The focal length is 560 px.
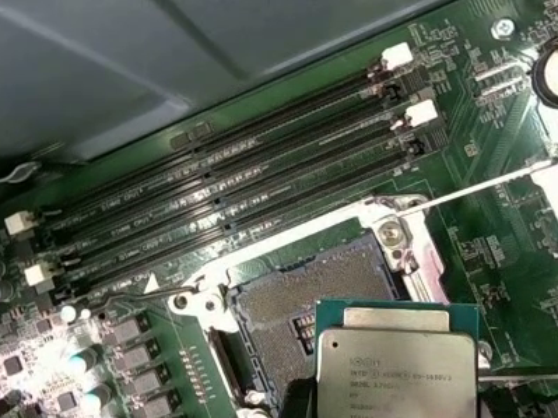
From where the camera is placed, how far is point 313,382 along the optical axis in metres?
0.148

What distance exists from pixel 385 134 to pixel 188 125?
7.3cm

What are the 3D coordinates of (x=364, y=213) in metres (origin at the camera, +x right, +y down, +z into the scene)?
(0.030, 0.001, 0.198)

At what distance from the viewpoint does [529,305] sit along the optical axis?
0.632ft

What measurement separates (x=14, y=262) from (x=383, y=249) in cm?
14.2

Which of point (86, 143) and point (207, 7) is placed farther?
point (86, 143)

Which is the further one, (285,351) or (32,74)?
(285,351)

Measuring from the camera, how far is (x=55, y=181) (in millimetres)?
216

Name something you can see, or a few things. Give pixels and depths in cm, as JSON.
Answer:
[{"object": "cpu", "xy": [396, 400], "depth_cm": 14.1}, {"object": "green board", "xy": [506, 116], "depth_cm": 19.2}]

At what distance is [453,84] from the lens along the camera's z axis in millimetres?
194

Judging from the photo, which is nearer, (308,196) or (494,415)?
(494,415)

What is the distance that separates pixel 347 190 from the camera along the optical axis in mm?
200

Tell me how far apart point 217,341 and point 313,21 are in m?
0.117

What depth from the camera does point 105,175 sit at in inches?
8.41

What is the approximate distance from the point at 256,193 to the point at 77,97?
7.4 centimetres

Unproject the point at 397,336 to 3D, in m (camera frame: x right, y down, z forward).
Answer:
(0.031, 0.033, 0.145)

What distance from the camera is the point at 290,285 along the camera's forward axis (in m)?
0.201

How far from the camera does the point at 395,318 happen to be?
0.485ft
